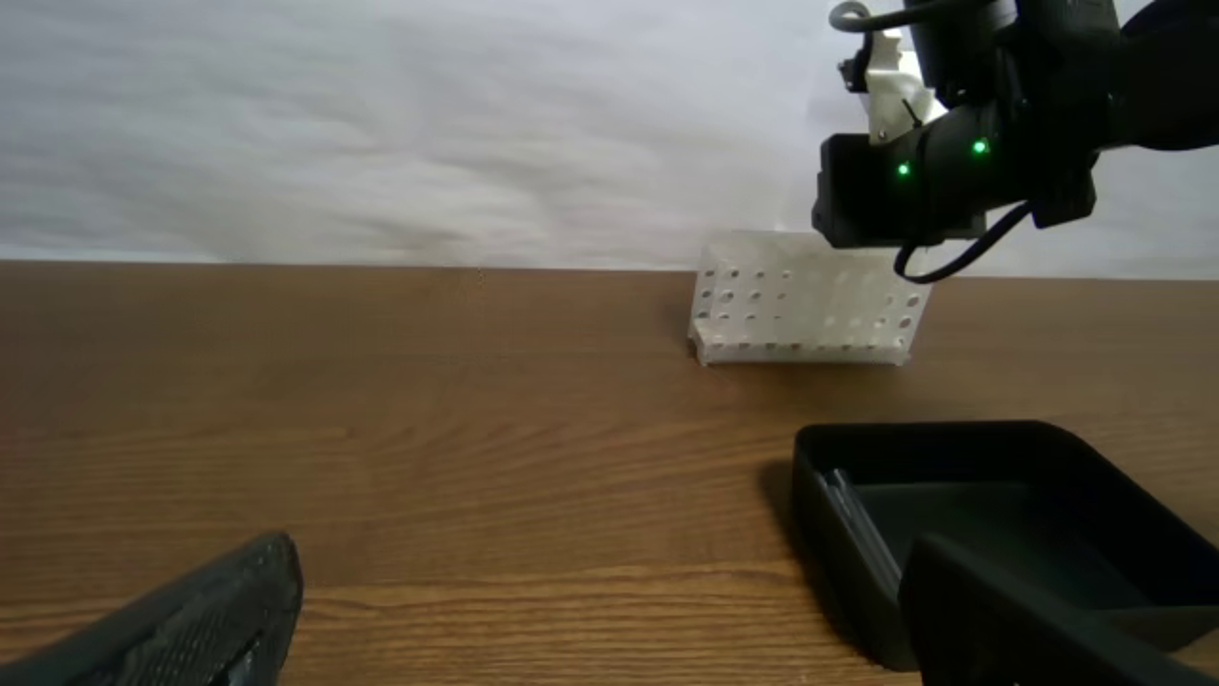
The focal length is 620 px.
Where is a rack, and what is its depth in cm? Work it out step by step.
Position in the image: (800, 303)
Opposite edges: (694, 298), (928, 298)
Span in the image = 928 - 694 = 234 px
Real span ≈ 18.7 cm
Distance = focal length * real span / span in the image = 620 * 18.7 / 234 = 49.5 cm
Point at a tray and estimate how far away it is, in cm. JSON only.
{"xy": [936, 443], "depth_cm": 36.9}
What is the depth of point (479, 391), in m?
0.438
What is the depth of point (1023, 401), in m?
0.480
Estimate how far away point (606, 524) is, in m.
0.336
